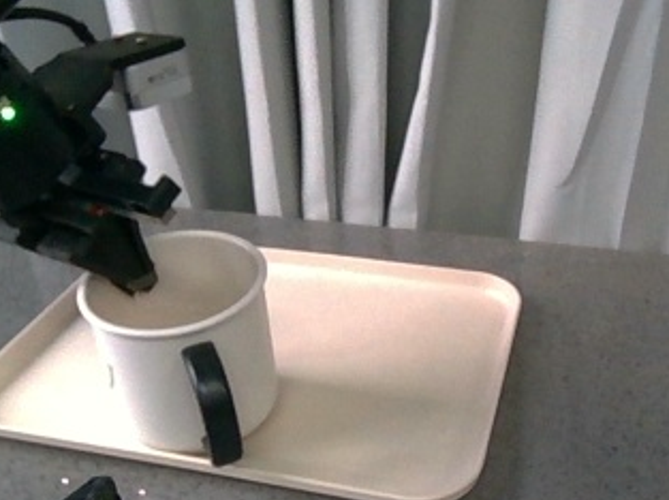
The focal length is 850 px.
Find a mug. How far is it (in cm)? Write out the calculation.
Location: (187, 353)
Edges: (114, 384), (267, 317)
Size in the image = sqrt((267 - 114)^2 + (384 - 317)^2) = 167 px
Actual size: about 8.5 cm
Depth = focal length * actual size / size in the image = 850 * 8.5 / 167 = 43.3 cm
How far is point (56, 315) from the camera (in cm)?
56.9
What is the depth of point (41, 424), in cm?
48.2
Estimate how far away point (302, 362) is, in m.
0.533
